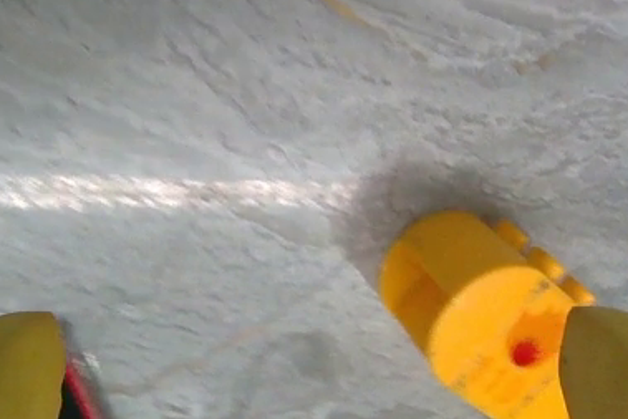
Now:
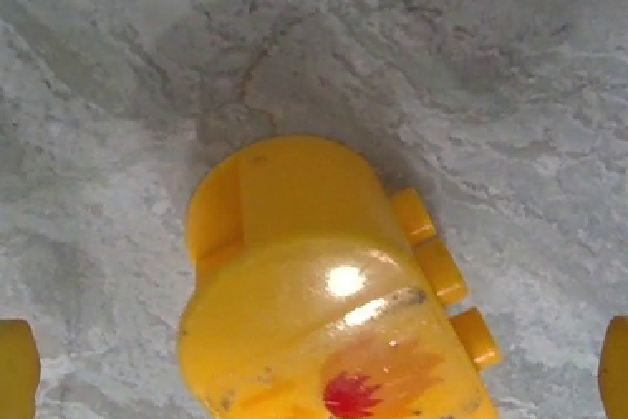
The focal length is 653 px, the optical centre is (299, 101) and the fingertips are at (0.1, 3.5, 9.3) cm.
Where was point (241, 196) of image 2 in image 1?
[421, 266]
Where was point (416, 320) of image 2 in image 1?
[547, 297]
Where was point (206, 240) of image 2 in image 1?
[396, 297]
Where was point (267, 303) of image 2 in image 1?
[469, 320]
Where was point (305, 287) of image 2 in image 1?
[486, 304]
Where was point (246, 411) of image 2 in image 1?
[473, 383]
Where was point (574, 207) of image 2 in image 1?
[596, 188]
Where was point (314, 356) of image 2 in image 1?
[500, 338]
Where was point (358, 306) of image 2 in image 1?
[515, 302]
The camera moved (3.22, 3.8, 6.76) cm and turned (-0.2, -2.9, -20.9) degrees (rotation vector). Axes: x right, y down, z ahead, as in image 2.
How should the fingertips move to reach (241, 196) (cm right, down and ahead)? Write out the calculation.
Same point in image 1: (421, 266)
Lens distortion: small
Corrected for the turn = (421, 266) rotated by (0.2, 2.9, 20.9) degrees = (387, 304)
Disparity in x = 387 − 241 = 146 px
Pixels from centre = 387 − 299 = 88 px
Depth = (focal length × move right − pixels from centre × move ahead) ÷ disparity = (653 × 3.22 − 88 × 6.76) ÷ 146 = (2102.66 − 594.88) ÷ 146 = 1507.78 ÷ 146 = 10.3 cm
Right of the camera = (x − centre x) × depth ÷ focal length = (241 − 299) × 10.3 ÷ 653 = -0.9 cm
Down from the camera = (y − centre y) × depth ÷ focal length = (196 − 101) × 10.3 ÷ 653 = 1.5 cm
From the fingertips = (right, down, depth) − fingertips = (-0.9, 1.5, 10.3) − (0.1, 3.5, 9.3) = (-1.0, -2.0, 1.0) cm
Between the fingers? no
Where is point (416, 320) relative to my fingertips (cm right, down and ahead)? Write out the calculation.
Same point in image 1: (547, 297)
Lens distortion: small
Corrected for the turn = (547, 297) rotated by (0.2, 2.9, 20.9) degrees = (496, 381)
Disparity in x = 496 − 416 = 80 px
Pixels from centre = 496 − 299 = 197 px
Depth = (focal length × move right − pixels from centre × move ahead) ÷ disparity = (653 × 3.22 − 197 × 6.76) ÷ 80 = (2102.66 − 1331.72) ÷ 80 = 770.94 ÷ 80 = 9.6 cm
Right of the camera = (x − centre x) × depth ÷ focal length = (416 − 299) × 9.6 ÷ 653 = 1.7 cm
Down from the camera = (y − centre y) × depth ÷ focal length = (320 − 101) × 9.6 ÷ 653 = 3.2 cm
From the fingertips = (right, down, depth) − fingertips = (1.7, 3.2, 9.6) − (0.1, 3.5, 9.3) = (1.6, -0.3, 0.3) cm
Between the fingers? yes
